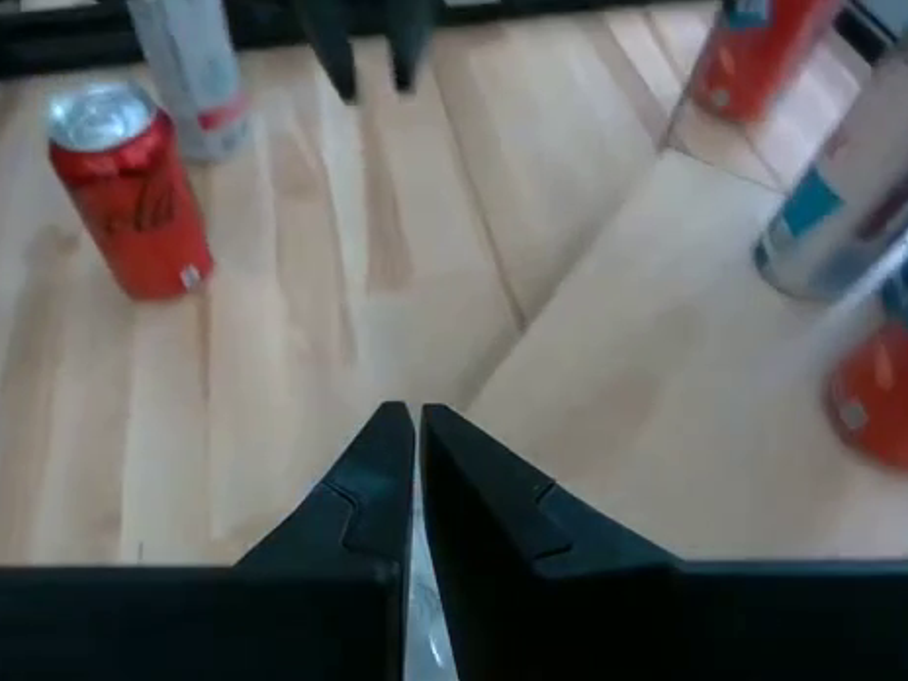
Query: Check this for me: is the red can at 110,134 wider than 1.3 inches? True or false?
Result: true
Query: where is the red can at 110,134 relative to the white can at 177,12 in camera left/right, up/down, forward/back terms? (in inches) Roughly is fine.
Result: 0 inches to the left, 4 inches down, 3 inches back
